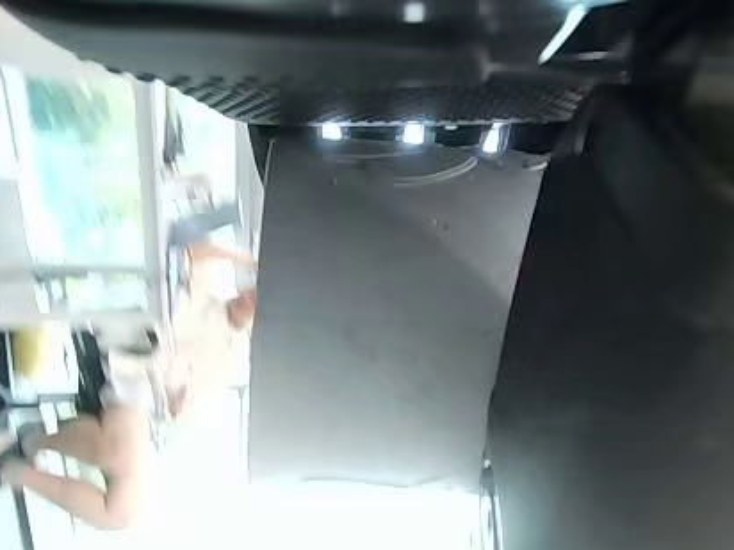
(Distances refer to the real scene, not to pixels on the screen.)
Distance from the spot at (305, 499) to the spot at (506, 266)?
~49 millimetres.
Distance from the spot at (460, 463) to the spot at (346, 419)?
~18 millimetres.
Distance from the spot at (435, 203) to the spot at (519, 223)?
~14 millimetres.
The spot at (506, 266) is less than 110 millimetres from camera, true? (yes/no)
Yes.
